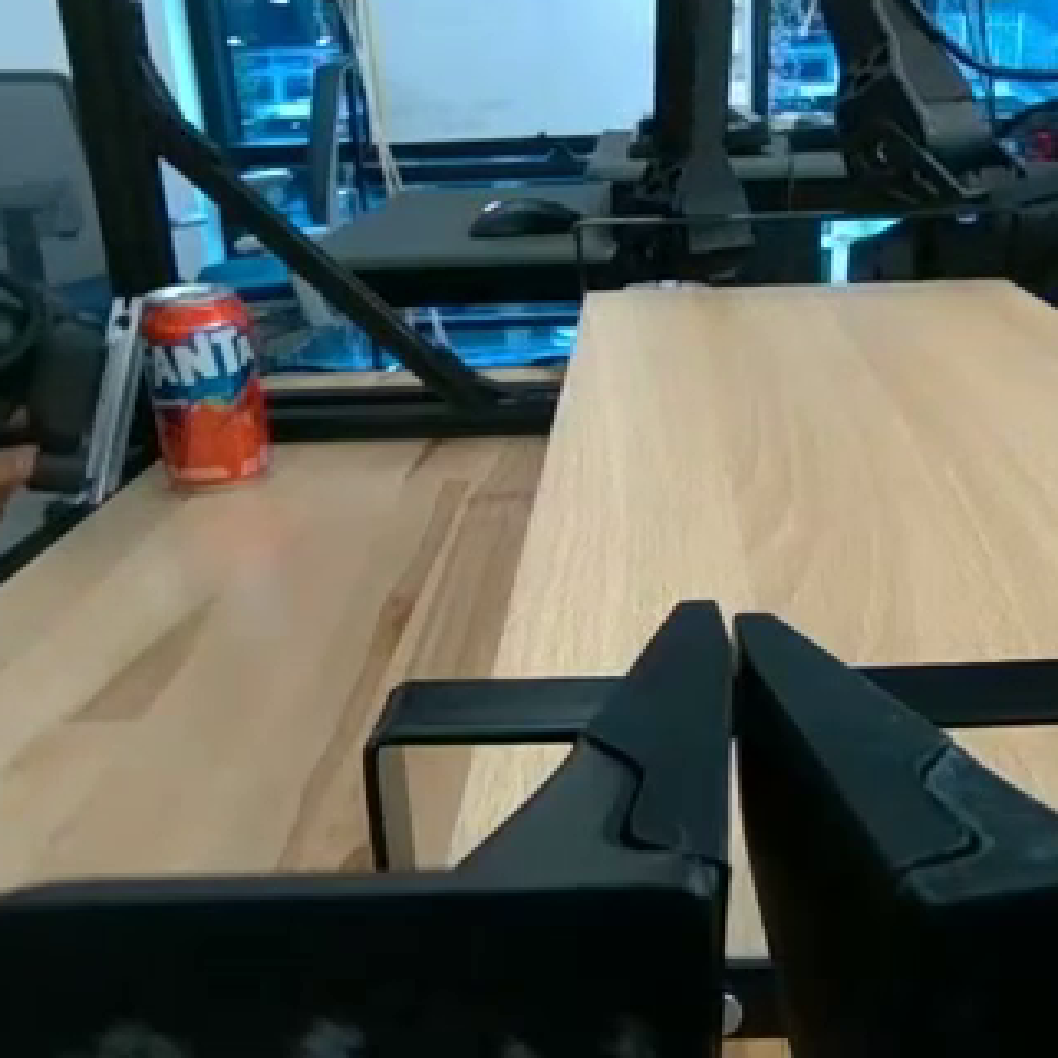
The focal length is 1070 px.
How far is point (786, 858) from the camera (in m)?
0.08
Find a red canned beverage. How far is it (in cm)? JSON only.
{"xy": [202, 380], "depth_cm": 67.3}
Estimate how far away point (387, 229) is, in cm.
131.0
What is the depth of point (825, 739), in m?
0.07
